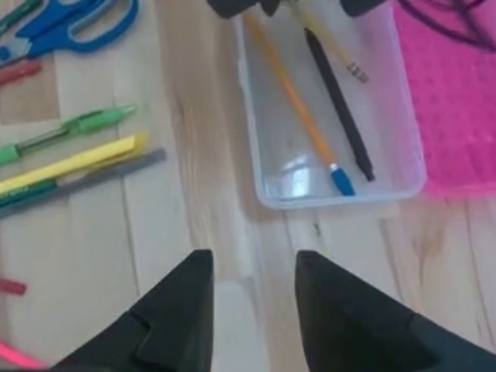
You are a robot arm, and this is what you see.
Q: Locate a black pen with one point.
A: (341, 103)
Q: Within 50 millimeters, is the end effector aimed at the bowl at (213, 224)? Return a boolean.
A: I can't see the bowl here.
